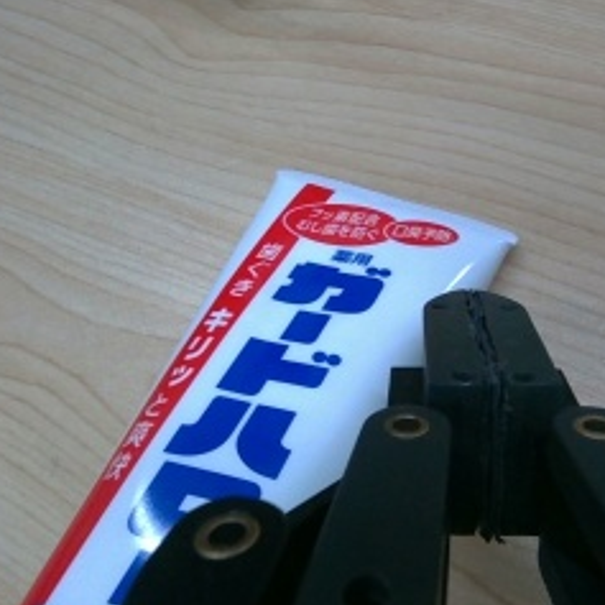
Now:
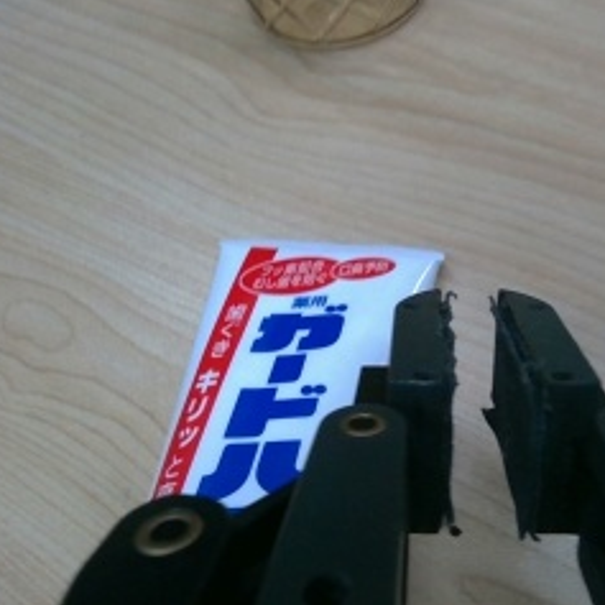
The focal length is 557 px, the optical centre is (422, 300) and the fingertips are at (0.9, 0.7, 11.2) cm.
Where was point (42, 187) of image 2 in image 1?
out of view
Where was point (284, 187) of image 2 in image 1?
[217, 131]
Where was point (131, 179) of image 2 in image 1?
[52, 135]
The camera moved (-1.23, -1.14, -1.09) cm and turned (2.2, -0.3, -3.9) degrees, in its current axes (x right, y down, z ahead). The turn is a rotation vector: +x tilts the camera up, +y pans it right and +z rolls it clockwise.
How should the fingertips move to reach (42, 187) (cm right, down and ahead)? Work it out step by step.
In image 1: out of view, so can't triangulate
Depth by eye ≈ 18.1 cm
Right of the camera ≈ -12.5 cm
Down from the camera ≈ -3.7 cm
Offset = (right, down, depth) - fingertips = (-12.5, -3.7, 18.1) - (0.9, 0.7, 11.2) = (-13.4, -4.4, 6.9) cm
Between the fingers? no
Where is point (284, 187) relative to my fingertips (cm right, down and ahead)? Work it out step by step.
In image 1: (217, 131)
Lens distortion: small
With the camera's turn undone = (217, 131) rotated by (-2.2, 0.3, 3.9) degrees = (234, 141)
Parallax in x = 234 - 284 = -50 px
Pixels from centre = 234 - 422 = -188 px
Depth = (focal length · move right - pixels from centre · move ahead) / parallax = (557 · (-1.23) - (-188) · (-1.09)) / (-50) = (-685.11 - 204.92) / (-50) = -890.03 / (-50) = 17.8 cm
Right of the camera = (x - centre x) · depth / focal length = (284 - 422) · 17.8 / 557 = -4.4 cm
Down from the camera = (y - centre y) · depth / focal length = (187 - 300) · 17.8 / 557 = -3.6 cm
Offset = (right, down, depth) - fingertips = (-4.4, -3.6, 17.8) - (0.9, 0.7, 11.2) = (-5.3, -4.3, 6.6) cm
Between the fingers? no
